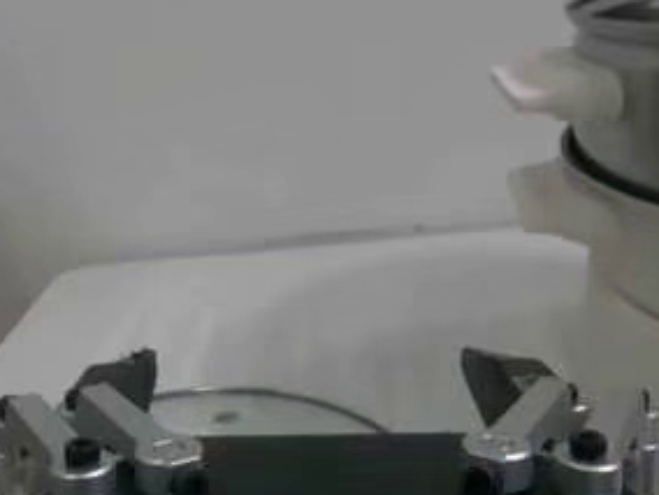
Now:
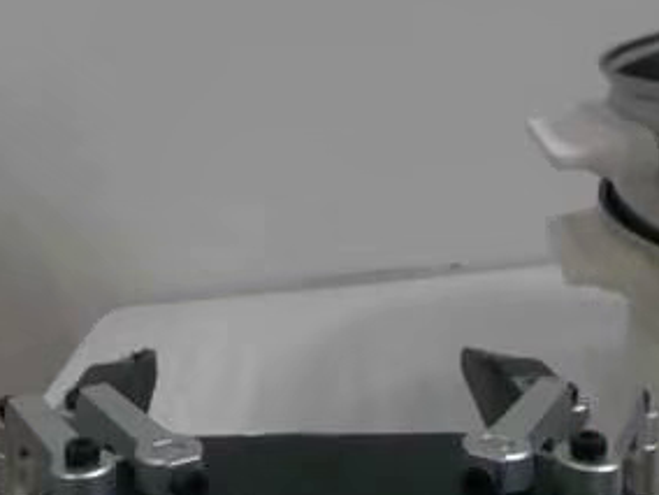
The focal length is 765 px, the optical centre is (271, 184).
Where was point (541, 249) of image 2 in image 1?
[504, 207]
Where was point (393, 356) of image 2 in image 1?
[352, 315]
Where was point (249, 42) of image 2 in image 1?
out of view
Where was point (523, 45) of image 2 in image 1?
[491, 3]
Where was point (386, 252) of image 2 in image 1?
[348, 212]
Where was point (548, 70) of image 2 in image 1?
[516, 30]
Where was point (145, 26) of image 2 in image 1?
out of view
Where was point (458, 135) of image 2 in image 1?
[423, 95]
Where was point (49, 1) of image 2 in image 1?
out of view
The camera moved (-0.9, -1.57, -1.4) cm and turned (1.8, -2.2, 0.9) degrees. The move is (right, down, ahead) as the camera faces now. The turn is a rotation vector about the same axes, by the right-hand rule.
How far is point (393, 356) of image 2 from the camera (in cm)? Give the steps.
Same point in image 1: (352, 315)
Lens distortion: small
With the camera's turn undone = (352, 315) rotated by (-1.8, 2.2, -0.9) degrees = (385, 339)
Parallax in y = 339 - 356 = -17 px
Pixels from centre = 339 - 184 = 155 px
Depth = (focal length · move down - pixels from centre · move ahead) / parallax = (765 · (-1.57) - 155 · (-1.4)) / (-17) = (-1201.05 - (-217)) / (-17) = -984.05 / (-17) = 57.9 cm
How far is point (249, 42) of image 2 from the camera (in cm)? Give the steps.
Same point in image 1: out of view, so can't triangulate
Depth ≈ 67.3 cm
